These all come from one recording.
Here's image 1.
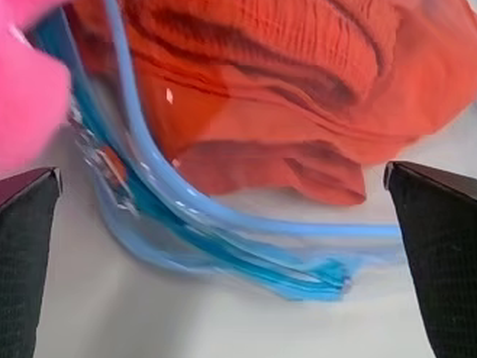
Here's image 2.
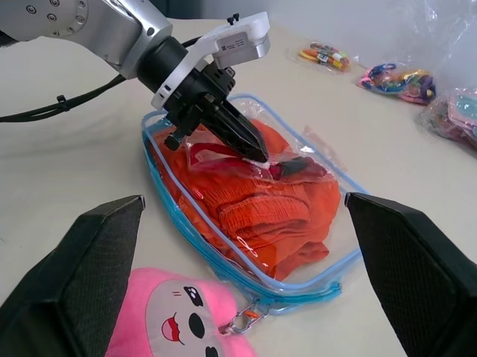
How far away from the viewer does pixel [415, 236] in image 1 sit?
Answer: 9.6 cm
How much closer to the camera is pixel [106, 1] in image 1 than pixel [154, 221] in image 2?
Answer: 12.2 cm
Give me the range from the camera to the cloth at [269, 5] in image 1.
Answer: 17.2 cm
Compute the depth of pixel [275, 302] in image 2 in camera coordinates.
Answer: 22.4 cm
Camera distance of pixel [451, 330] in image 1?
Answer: 8.3 cm
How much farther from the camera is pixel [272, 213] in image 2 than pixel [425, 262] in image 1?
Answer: 16.8 cm
